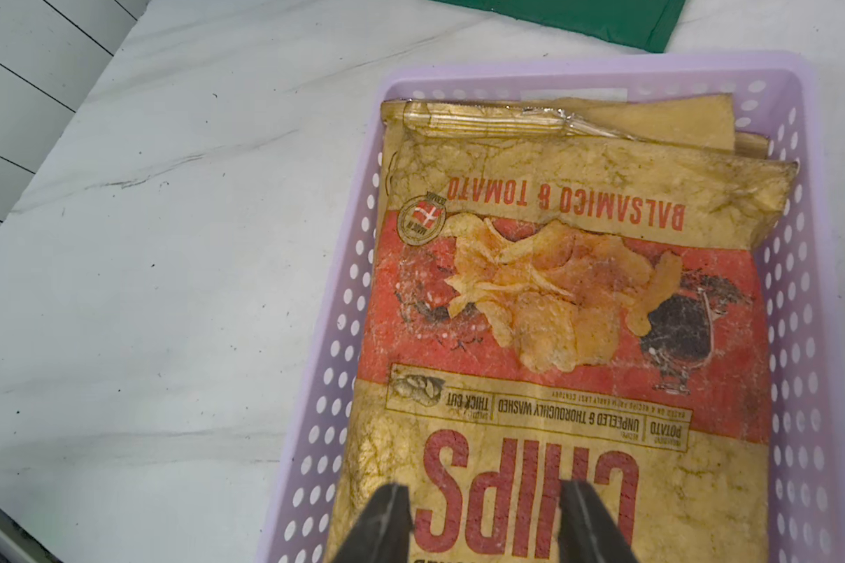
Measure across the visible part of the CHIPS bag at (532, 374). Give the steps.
Real span ≈ 21.1 cm
Endpoints: (359, 366), (769, 386)
Apparent span = √((769 - 359)² + (386 - 366)²) = 410 px
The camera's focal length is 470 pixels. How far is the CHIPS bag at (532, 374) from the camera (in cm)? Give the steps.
Depth = focal length · real span / apparent span = 470 · 21.1 / 410 = 24.2 cm
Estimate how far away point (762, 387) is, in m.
0.23
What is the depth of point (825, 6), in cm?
35.7
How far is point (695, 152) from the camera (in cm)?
24.9
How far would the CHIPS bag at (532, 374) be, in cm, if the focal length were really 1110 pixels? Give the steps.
Depth = focal length · real span / apparent span = 1110 · 21.1 / 410 = 57.1 cm
